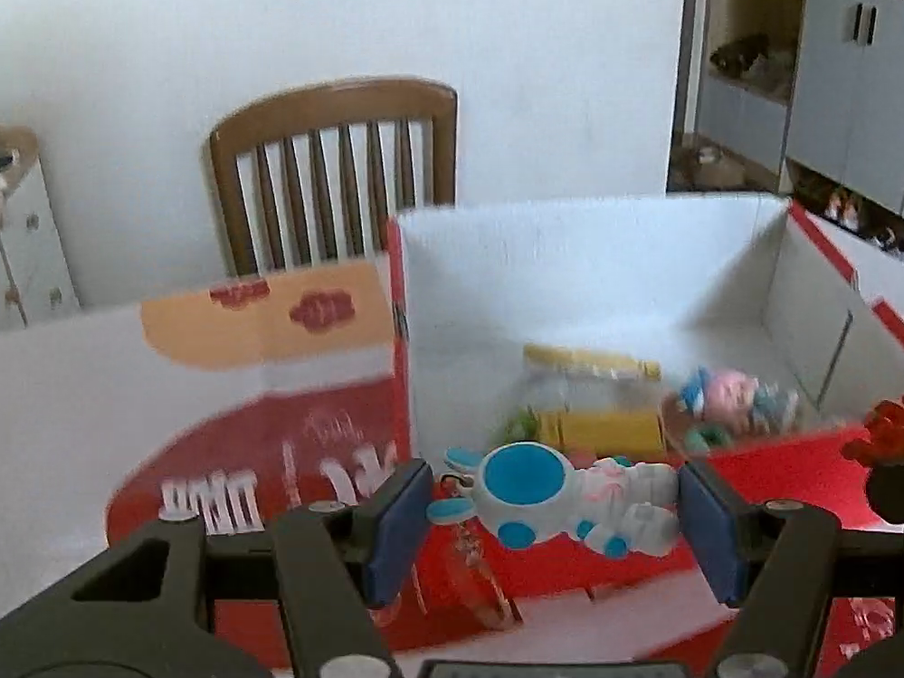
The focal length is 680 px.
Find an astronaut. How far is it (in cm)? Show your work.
Location: (528, 498)
Edge pixels: (467, 491), (674, 508)
Apparent span = √((674 − 467)² + (508 − 491)²) = 208 px
Real span ≈ 4.6 cm
Depth = focal length × real span / apparent span = 680 × 4.6 / 208 = 15.0 cm
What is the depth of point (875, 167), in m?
2.294
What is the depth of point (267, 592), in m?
0.090
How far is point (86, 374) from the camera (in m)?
0.433
